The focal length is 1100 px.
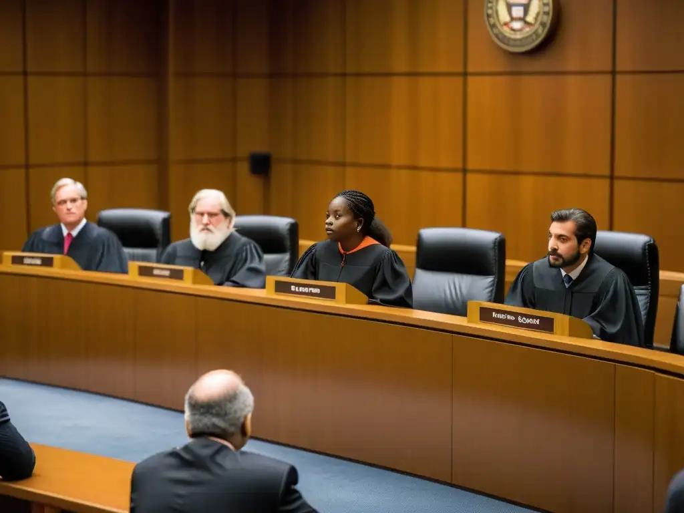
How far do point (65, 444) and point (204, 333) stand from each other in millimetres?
855

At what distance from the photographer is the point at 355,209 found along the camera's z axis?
213 inches

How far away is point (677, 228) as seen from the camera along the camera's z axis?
694cm

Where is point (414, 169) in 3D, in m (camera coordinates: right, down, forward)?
(0.54, -0.65, 8.23)

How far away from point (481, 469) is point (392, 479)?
437mm

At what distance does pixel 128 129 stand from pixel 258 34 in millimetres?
1328

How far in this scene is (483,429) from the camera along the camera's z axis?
4531 mm

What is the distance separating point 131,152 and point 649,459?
5750 millimetres

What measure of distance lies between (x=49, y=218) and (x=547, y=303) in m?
4.51

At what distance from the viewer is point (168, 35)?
8672mm

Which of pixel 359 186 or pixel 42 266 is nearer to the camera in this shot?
pixel 42 266

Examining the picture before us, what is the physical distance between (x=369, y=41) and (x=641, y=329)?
4.18 metres

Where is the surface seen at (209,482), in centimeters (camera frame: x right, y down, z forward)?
(-30, 52, 253)

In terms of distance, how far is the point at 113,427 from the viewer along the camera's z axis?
553 cm

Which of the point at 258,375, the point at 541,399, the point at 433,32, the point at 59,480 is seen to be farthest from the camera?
the point at 433,32

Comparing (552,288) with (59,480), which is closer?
(59,480)

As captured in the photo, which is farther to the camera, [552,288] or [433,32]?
[433,32]

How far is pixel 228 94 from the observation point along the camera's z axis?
29.7ft

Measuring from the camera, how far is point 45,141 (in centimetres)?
825

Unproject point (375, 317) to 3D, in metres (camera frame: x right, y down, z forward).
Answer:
(0.15, 0.27, 4.86)

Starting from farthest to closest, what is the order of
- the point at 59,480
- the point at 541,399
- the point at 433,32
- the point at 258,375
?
the point at 433,32
the point at 258,375
the point at 541,399
the point at 59,480

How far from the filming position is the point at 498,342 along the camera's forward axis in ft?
14.6

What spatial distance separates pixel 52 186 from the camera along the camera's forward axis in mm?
8281
